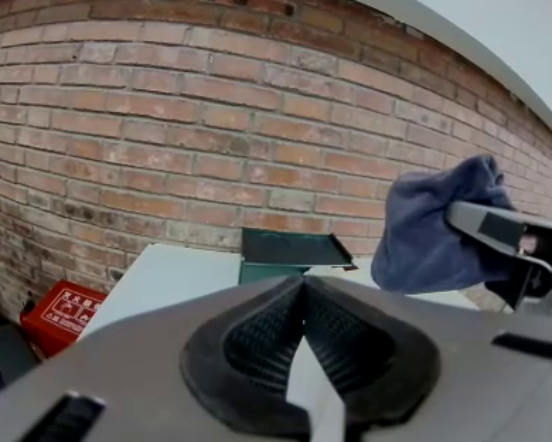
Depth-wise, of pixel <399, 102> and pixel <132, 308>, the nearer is pixel <132, 308>.
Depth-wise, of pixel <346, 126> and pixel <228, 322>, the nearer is pixel <228, 322>.
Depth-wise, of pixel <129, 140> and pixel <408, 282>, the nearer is pixel <408, 282>.
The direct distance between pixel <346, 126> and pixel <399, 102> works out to 182 mm.
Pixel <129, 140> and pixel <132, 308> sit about 364 mm from each other.
